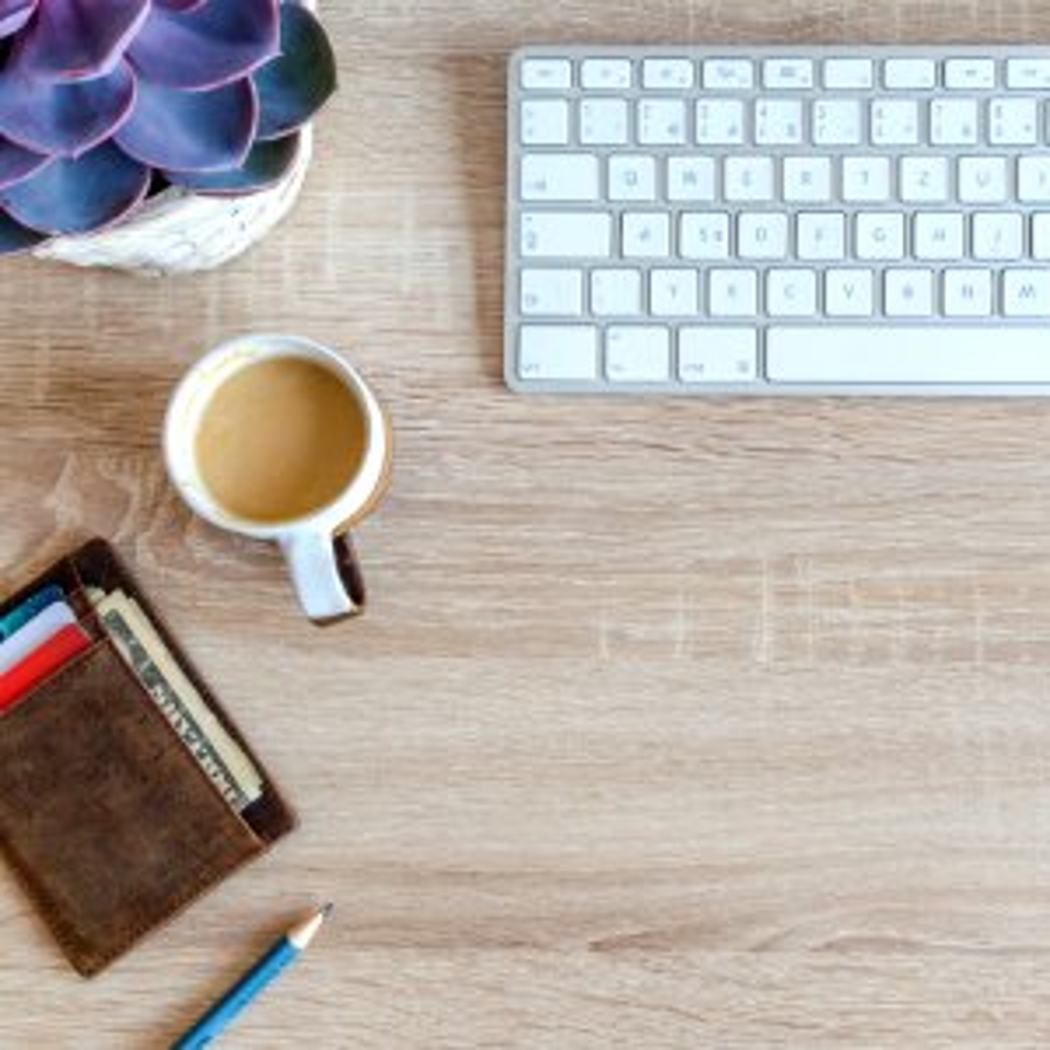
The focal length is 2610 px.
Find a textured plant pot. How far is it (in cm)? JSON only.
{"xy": [187, 229], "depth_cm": 79.5}
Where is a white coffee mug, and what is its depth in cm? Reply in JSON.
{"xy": [316, 526], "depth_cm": 78.9}
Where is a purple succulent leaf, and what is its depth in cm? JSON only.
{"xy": [190, 127], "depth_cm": 74.9}
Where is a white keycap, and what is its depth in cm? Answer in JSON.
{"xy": [939, 355], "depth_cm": 82.8}
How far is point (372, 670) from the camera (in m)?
0.832
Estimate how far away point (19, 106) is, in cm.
72.4
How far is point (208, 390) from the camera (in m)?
0.810
